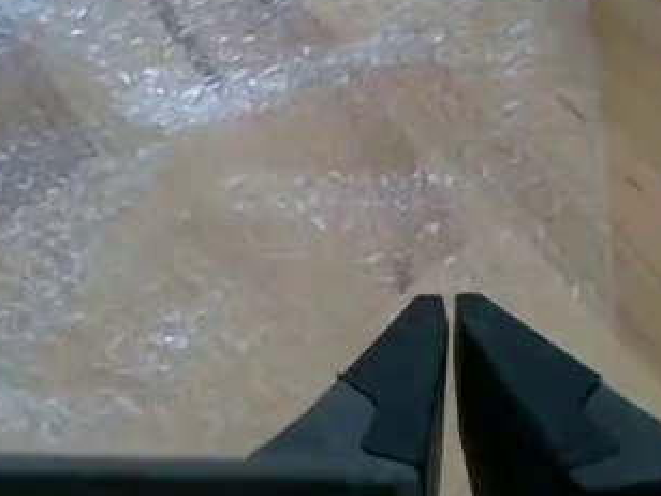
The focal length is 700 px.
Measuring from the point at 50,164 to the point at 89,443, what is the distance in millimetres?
97

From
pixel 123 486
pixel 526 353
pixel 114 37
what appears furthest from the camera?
pixel 114 37

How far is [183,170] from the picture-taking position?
23.5cm

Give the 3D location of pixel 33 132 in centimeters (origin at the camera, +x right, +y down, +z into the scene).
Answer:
(-10.6, -4.2, 25.4)

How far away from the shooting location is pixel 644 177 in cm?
20.0

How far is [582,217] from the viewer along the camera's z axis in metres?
0.201

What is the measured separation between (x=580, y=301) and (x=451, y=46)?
0.315ft

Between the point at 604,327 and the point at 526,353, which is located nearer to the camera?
the point at 526,353

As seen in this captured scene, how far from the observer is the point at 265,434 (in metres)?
0.200

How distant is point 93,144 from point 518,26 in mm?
152

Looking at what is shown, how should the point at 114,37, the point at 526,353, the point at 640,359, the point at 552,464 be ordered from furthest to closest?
the point at 114,37, the point at 640,359, the point at 526,353, the point at 552,464

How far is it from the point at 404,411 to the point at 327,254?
0.146 m

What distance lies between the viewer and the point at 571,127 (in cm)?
21.1

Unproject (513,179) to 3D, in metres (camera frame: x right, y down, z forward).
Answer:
(0.056, -0.021, 0.209)

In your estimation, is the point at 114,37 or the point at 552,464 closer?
the point at 552,464

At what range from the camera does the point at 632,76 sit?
8.36 inches

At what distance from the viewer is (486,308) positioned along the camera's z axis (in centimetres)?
9.9

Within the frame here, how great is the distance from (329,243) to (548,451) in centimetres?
15.7

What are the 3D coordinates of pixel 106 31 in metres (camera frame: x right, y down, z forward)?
(-0.084, -0.082, 0.263)

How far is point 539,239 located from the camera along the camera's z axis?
201mm

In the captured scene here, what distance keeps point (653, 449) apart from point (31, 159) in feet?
0.778

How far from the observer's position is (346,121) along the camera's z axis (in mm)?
228

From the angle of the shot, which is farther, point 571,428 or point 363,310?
point 363,310
